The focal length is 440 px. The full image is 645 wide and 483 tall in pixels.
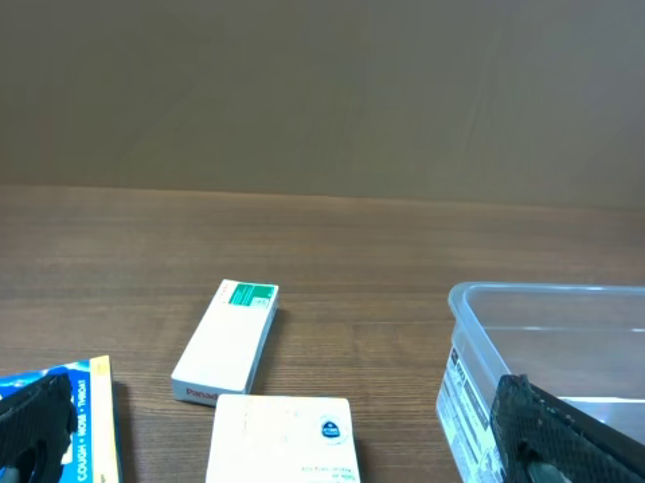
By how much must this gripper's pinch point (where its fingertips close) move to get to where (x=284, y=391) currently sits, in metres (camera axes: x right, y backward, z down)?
(-0.019, -0.218, 0.074)

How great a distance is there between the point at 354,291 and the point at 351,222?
0.505 ft

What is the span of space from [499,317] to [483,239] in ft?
0.944

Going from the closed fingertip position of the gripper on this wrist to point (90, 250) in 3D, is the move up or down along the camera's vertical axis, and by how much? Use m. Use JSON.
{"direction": "up", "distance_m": 0.025}

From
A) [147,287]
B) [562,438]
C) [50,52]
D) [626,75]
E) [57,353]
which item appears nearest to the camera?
[562,438]

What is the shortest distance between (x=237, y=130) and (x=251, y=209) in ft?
0.349

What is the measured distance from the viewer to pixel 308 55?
53.2 cm

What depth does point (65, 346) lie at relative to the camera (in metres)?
0.324

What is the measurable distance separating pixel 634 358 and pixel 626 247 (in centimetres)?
31.5

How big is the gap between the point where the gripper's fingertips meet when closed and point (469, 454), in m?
0.205

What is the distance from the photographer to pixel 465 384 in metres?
0.255

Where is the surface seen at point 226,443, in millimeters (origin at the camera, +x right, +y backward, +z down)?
(-52, -231, 110)

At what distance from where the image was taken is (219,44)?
0.515m

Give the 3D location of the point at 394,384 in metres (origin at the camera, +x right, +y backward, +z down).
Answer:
(0.053, -0.332, 0.107)

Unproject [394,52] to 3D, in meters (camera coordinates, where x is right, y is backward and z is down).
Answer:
(0.087, -0.541, -0.231)

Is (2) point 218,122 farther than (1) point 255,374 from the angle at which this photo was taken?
Yes

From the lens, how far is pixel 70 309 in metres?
0.364

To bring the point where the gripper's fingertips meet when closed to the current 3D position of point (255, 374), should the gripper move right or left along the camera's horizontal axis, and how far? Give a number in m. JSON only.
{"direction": "left", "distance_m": 0.041}

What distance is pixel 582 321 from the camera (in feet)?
0.989

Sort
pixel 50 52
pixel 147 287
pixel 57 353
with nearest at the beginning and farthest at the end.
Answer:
pixel 57 353 < pixel 147 287 < pixel 50 52

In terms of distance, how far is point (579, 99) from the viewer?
0.596m

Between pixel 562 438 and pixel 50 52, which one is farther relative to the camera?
pixel 50 52

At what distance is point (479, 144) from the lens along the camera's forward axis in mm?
613

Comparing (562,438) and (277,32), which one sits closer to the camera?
(562,438)

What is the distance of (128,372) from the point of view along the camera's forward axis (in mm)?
310

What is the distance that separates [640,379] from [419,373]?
158 mm

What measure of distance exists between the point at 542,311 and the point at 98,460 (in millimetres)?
280
